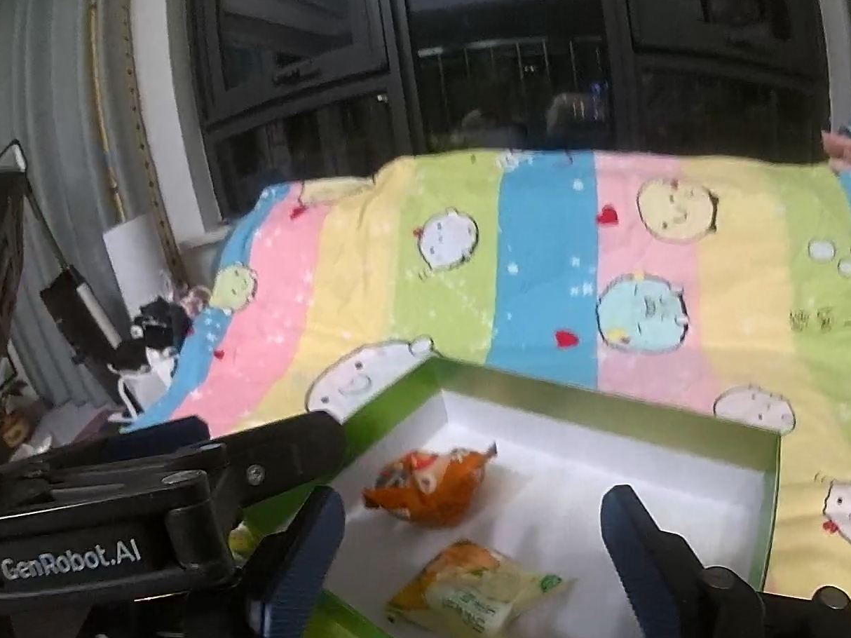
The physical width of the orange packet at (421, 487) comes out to 5 centimeters.
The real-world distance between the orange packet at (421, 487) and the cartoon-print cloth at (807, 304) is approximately 45 centimeters.
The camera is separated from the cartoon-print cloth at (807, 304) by 38 centimeters.
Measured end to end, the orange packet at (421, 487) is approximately 7 centimeters.
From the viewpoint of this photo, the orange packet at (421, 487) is 26 centimeters away.
